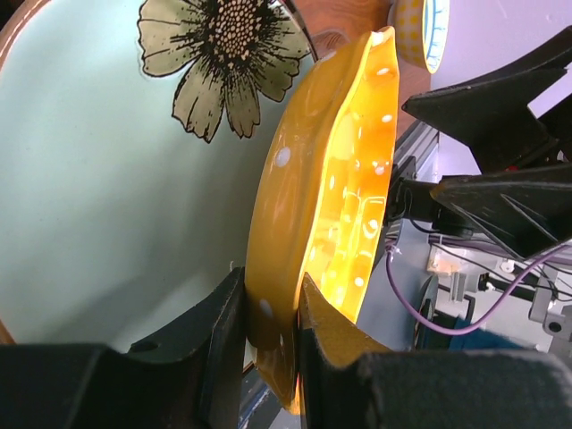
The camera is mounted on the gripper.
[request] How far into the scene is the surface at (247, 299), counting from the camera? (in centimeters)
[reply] 12.0 cm
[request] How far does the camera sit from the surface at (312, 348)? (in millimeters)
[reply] 70 mm
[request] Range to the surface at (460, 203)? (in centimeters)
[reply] 20.6 cm
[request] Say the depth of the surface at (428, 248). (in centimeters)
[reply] 88.8 cm
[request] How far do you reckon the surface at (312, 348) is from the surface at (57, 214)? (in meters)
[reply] 0.088 m
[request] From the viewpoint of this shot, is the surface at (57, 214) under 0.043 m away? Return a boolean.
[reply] false
